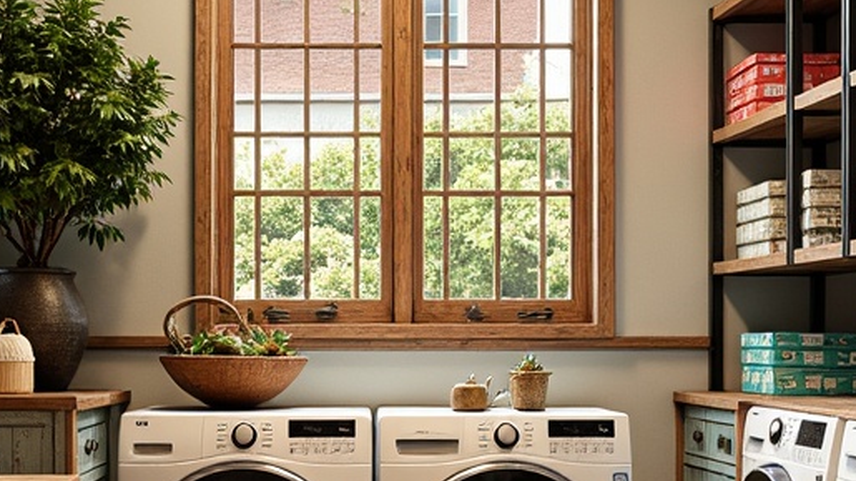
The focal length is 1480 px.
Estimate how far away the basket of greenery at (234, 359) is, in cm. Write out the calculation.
Edge pixels: (166, 313), (288, 388)
Physical size ≈ 36.4 cm
Apparent size = √((288 - 166)² + (388 - 313)²) = 143 px
Depth = focal length · physical size / apparent size = 1480 · 36.4 / 143 = 376.7 cm
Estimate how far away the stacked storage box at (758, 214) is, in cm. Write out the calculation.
Edge pixels: (762, 180), (762, 255)
Physical size ≈ 19.8 cm
Apparent size = 255 - 180 = 75 px
Depth = focal length · physical size / apparent size = 1480 · 19.8 / 75 = 390.7 cm
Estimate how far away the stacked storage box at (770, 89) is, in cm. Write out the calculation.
Edge pixels: (723, 105), (839, 56)
Physical size ≈ 33.7 cm
Apparent size = √((839 - 723)² + (105 - 56)²) = 126 px
Depth = focal length · physical size / apparent size = 1480 · 33.7 / 126 = 395.8 cm
